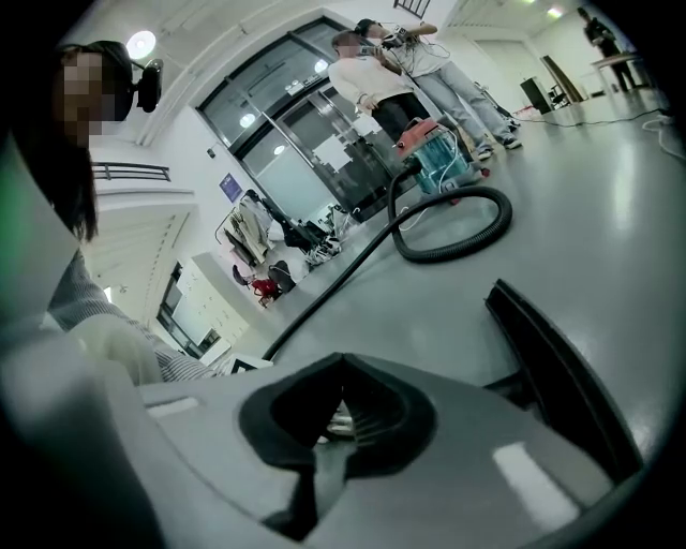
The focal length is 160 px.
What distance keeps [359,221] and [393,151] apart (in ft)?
4.543

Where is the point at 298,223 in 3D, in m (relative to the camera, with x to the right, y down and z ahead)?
(-0.657, -0.713, 2.218)

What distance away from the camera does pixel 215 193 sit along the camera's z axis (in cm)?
218.7

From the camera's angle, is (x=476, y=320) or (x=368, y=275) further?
(x=368, y=275)

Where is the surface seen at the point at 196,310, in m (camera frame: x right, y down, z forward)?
(-2.925, 0.744, 2.488)

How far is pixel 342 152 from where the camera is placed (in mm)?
2283

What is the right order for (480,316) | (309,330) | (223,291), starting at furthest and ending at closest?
1. (223,291)
2. (309,330)
3. (480,316)

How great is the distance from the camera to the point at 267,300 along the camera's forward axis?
2401 mm

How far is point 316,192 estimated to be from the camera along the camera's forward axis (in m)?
2.554

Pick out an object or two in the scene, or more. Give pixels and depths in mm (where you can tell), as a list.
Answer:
- canister (435, 149): 600 mm
- nozzle (556, 369)

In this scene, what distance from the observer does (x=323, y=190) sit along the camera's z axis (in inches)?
100.06

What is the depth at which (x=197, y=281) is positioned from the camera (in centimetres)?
227.4

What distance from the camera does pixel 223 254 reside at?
7.264ft

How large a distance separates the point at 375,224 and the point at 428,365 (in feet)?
5.658

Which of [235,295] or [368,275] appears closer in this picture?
[368,275]

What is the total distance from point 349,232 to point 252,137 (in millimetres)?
2501

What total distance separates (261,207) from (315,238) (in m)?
0.941

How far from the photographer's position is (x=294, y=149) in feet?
7.494
